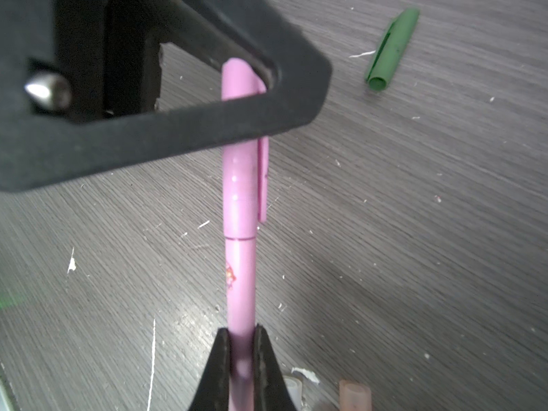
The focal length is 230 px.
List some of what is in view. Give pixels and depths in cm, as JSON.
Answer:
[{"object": "lilac pen", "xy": [239, 271], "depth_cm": 8.0}, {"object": "peach cap", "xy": [355, 395], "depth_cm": 12.8}]

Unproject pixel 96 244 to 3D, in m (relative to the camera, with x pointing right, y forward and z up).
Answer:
(-0.157, 0.183, -0.032)

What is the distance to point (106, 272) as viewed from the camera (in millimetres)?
175

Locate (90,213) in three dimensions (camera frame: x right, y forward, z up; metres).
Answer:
(-0.170, 0.191, -0.007)

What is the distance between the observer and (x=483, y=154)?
15.9 cm

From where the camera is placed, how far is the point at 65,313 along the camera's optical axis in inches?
6.75

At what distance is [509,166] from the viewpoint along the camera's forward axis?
0.511 ft

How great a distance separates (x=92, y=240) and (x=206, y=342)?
0.435 feet

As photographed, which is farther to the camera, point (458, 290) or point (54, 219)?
point (54, 219)

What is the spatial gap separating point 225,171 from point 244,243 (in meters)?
0.024

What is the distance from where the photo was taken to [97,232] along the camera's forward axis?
185mm

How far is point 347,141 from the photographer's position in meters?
0.173

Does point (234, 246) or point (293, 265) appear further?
point (293, 265)

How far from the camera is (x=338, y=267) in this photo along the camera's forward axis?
153 millimetres

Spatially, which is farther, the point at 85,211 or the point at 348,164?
the point at 85,211

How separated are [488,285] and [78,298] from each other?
283mm

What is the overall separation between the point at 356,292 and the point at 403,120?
0.371 ft

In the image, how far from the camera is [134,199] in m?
0.188
